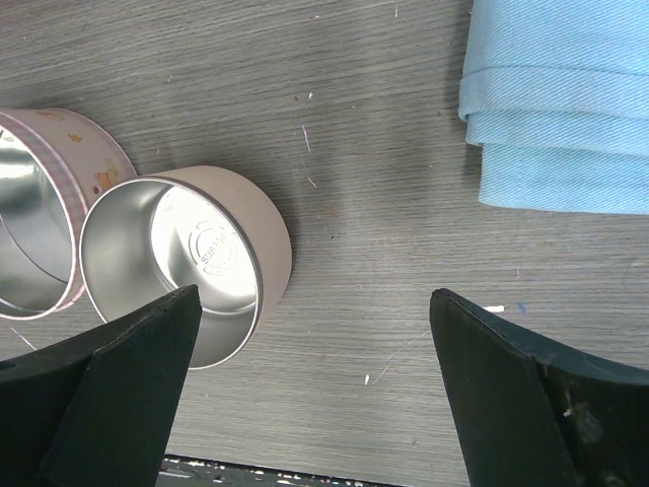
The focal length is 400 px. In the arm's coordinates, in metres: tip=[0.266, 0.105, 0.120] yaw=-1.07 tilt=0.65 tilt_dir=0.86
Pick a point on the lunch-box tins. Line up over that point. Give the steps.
Lunch-box tins: pixel (254, 223)
Spot straight below the gripper: (360, 230)
Gap right in the picture: about -0.051 m
Gap up in the picture: about 0.012 m
Picture right, in the arm's axes = (cos(yaw), sin(yaw)) = (cos(-1.07), sin(-1.07)) = (0.480, -0.877)
Picture up, in the arm's axes = (-sin(yaw), cos(yaw)) = (0.877, 0.480)
Move = gap right * picture right + gap up * picture up = -0.051 * (0.480, -0.877) + 0.012 * (0.877, 0.480) = (-0.014, 0.050) m
New position = tip + move = (0.266, 0.105) + (-0.014, 0.050) = (0.252, 0.155) m
Length of the move = sqrt((-0.014)^2 + 0.050^2) = 0.052 m
Already lined up (within 0.02 m)? 0.052 >= 0.02, so no
